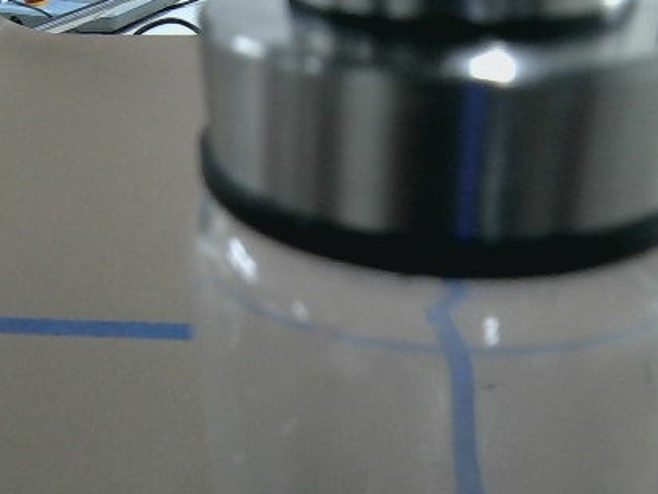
extra camera distance the spot at pixel (116, 16) compared to the spot at pixel (206, 480) (metres) = 0.730
the spot at pixel (128, 233) or the spot at pixel (353, 404) farther away = spot at pixel (128, 233)
the spot at pixel (407, 149) vs the spot at pixel (24, 62) nearer = spot at pixel (407, 149)
the spot at pixel (60, 102) distance from viewpoint (metres) = 0.502
distance the spot at pixel (116, 16) to the spot at pixel (206, 480) (metres) = 0.854
